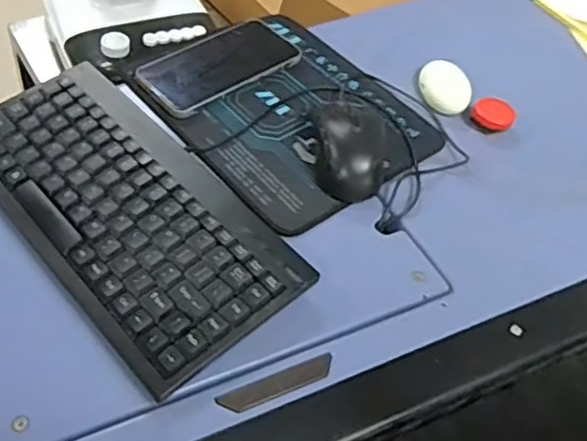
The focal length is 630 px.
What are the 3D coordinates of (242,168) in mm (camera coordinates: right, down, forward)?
(-45, -45, 542)

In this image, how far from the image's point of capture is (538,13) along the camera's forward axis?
782 mm

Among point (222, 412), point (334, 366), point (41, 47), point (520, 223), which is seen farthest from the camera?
point (41, 47)

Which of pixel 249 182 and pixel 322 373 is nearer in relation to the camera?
pixel 322 373

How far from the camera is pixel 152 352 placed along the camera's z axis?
40.2cm

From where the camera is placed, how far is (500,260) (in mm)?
538

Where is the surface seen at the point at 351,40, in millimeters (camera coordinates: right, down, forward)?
(60, -196, 708)

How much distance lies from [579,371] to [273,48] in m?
0.392

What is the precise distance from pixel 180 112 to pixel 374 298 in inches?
9.36

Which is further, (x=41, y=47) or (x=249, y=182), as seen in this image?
(x=41, y=47)

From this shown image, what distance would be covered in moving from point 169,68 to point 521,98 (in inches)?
14.30

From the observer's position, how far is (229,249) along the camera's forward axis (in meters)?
0.457

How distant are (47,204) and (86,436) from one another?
0.177 meters

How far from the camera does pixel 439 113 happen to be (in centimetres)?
69.3

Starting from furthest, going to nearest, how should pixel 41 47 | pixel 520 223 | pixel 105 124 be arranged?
pixel 41 47, pixel 520 223, pixel 105 124

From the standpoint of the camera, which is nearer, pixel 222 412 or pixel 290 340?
pixel 222 412

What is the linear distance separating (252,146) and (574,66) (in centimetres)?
37.9

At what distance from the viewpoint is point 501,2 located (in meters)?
0.791

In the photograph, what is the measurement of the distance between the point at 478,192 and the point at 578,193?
0.091 metres

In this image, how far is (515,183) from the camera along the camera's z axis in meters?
0.613

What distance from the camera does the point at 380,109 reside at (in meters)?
0.628

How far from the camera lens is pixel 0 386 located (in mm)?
381

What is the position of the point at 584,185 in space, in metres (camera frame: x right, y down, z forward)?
(0.254, -0.032, 0.623)
